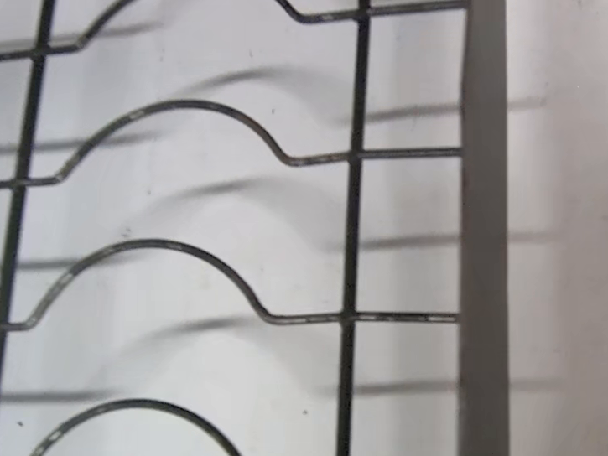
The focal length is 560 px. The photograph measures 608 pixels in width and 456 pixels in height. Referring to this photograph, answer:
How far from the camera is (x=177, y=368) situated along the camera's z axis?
0.158 meters

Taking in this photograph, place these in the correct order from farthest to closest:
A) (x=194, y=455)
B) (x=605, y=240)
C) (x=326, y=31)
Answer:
1. (x=326, y=31)
2. (x=194, y=455)
3. (x=605, y=240)

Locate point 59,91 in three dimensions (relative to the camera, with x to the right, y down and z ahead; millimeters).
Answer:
(-65, -34, 199)

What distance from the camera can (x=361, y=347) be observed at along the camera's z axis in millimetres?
141

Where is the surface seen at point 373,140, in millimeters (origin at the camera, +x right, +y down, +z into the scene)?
(20, -21, 157)

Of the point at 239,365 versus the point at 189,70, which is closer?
the point at 239,365

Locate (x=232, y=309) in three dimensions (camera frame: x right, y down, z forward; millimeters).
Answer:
(-17, 20, 156)

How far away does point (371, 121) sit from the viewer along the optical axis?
15.9cm

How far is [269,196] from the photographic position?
0.161m

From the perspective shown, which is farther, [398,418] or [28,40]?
[28,40]

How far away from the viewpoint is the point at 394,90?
0.526 ft

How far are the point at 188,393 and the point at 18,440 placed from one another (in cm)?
4.9

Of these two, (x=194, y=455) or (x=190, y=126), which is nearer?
(x=194, y=455)

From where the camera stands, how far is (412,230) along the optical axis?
0.147 metres

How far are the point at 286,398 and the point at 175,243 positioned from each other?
0.050 meters

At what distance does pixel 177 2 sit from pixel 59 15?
3.9 cm

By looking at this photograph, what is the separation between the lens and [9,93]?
0.207 meters

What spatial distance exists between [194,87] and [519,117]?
0.298 ft

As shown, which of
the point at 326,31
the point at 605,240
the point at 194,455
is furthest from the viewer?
the point at 326,31

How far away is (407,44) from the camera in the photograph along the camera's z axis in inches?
6.45

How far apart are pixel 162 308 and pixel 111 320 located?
1.5 cm

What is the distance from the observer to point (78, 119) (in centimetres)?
19.3
